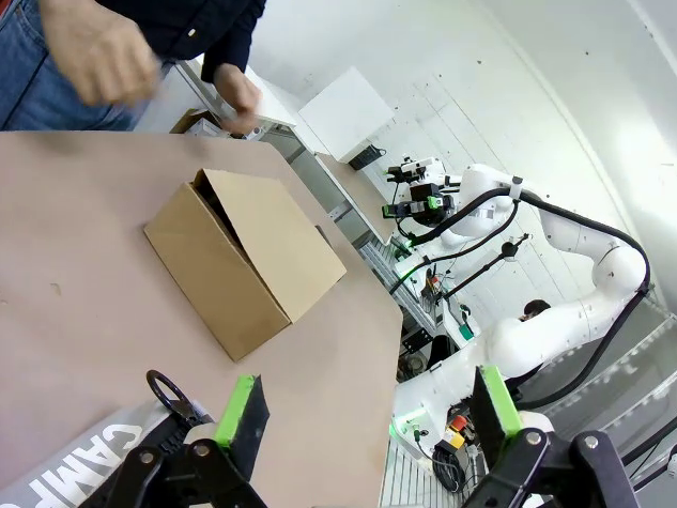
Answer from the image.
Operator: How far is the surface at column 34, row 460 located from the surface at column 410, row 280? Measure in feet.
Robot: Roughly 6.2 feet.
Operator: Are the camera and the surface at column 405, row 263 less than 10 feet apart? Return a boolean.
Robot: True
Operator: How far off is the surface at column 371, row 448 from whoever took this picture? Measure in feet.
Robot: Roughly 1.6 feet.
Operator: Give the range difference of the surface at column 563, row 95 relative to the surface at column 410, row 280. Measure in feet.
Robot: Roughly 2.2 feet.
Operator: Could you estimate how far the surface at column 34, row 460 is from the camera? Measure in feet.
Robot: Roughly 0.5 feet.
